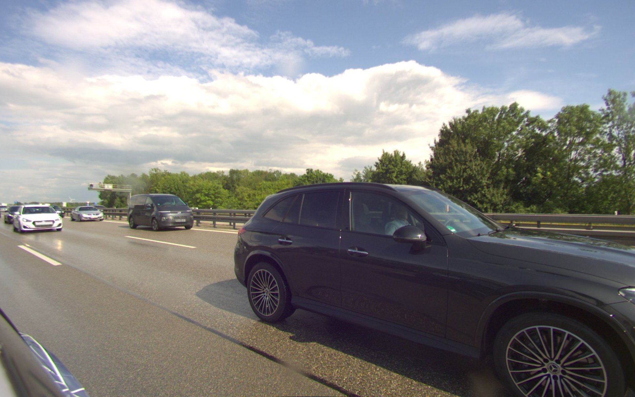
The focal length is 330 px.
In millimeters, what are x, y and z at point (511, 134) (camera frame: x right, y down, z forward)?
(18636, -5696, 30969)

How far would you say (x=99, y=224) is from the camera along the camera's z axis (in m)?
24.7

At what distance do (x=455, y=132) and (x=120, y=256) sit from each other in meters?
35.4

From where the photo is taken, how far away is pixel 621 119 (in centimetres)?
2695

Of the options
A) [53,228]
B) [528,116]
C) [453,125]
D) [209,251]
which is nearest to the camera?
[209,251]

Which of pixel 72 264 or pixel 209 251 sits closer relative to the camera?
pixel 72 264

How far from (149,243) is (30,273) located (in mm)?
4862

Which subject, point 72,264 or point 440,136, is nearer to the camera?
point 72,264

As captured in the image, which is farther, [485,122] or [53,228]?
[485,122]

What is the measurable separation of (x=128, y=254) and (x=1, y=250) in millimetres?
5182

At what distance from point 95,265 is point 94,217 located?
24535mm

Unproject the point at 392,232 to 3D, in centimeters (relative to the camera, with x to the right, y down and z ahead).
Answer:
(104, 45, 431)

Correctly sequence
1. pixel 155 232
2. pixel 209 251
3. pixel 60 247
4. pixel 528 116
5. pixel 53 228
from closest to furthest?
pixel 209 251, pixel 60 247, pixel 155 232, pixel 53 228, pixel 528 116

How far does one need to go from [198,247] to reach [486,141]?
35.3m

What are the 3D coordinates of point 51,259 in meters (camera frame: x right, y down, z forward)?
(-6.87, 1.58, 8.69)

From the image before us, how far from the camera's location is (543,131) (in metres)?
31.1

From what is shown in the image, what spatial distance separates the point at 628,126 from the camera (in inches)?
1021

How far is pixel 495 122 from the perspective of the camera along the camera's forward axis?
111 feet

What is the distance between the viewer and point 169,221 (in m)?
17.1

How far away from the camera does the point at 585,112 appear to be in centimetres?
2966

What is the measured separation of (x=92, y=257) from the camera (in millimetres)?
9129

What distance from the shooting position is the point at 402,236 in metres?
4.47

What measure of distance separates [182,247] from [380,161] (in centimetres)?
3255
